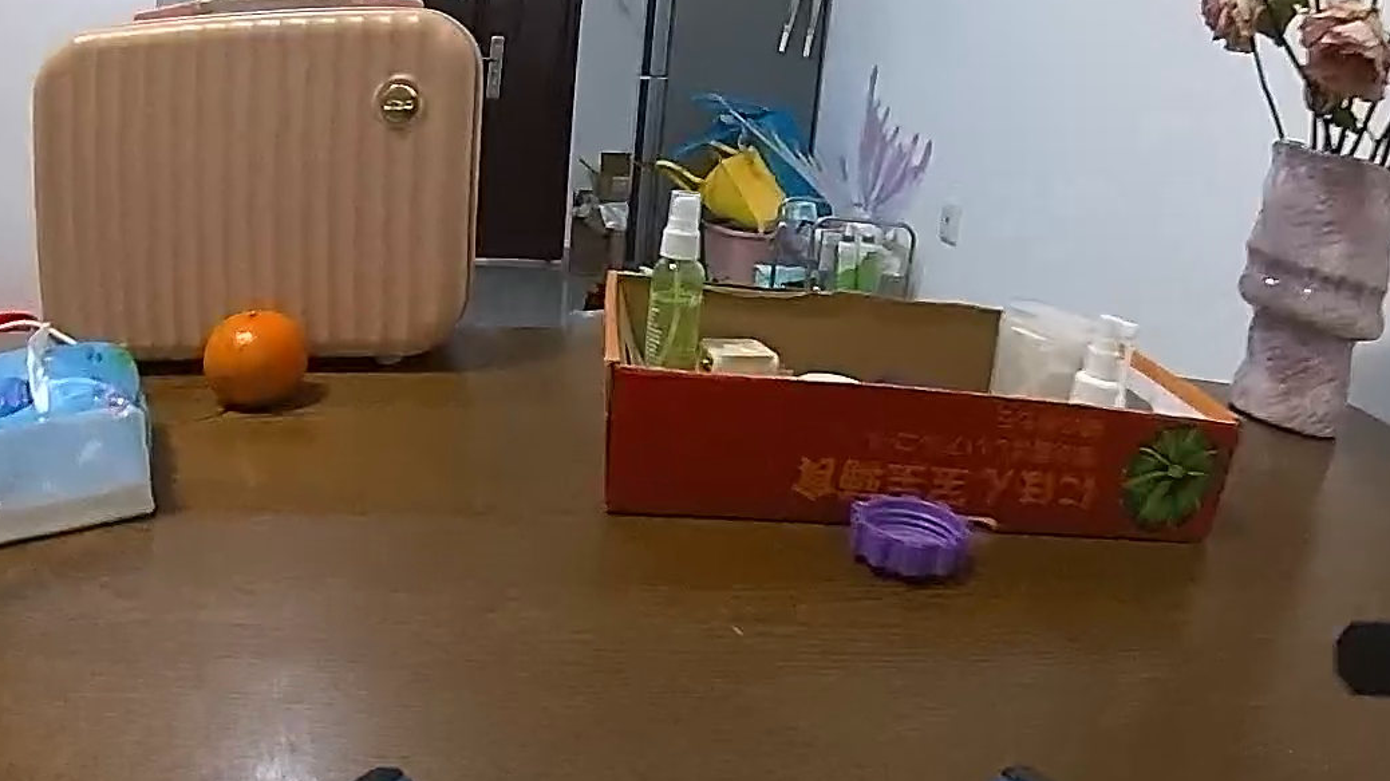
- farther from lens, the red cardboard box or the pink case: the pink case
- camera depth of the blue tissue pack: 14.6 inches
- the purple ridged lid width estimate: 2.1 inches
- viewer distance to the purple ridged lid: 16.7 inches
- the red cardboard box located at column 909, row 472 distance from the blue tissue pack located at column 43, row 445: 15.6 inches
